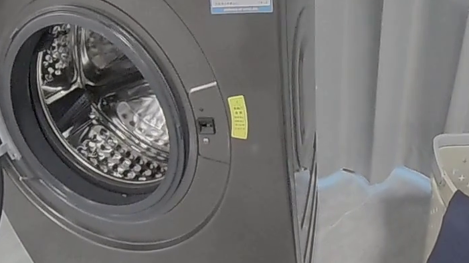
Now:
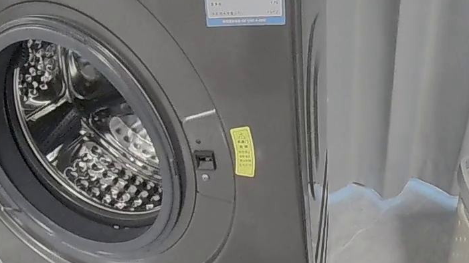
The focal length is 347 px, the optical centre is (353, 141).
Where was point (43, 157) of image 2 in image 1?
[59, 134]
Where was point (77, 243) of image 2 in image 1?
[88, 208]
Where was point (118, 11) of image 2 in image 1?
[138, 1]
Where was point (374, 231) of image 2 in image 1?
[360, 213]
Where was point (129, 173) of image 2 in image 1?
[134, 155]
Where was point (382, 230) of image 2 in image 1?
[368, 212]
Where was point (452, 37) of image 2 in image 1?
[433, 32]
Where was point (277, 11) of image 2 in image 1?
[267, 2]
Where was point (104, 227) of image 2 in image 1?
[113, 195]
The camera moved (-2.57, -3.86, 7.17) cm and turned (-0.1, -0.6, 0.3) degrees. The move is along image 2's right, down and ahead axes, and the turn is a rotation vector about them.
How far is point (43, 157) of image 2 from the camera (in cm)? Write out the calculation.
Same point in image 1: (59, 134)
Lens distortion: too large to triangulate
Depth by eye ≈ 43.6 cm
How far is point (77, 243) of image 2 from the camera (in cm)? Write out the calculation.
Same point in image 1: (88, 208)
Lens distortion: too large to triangulate
Depth by eye ≈ 41.4 cm
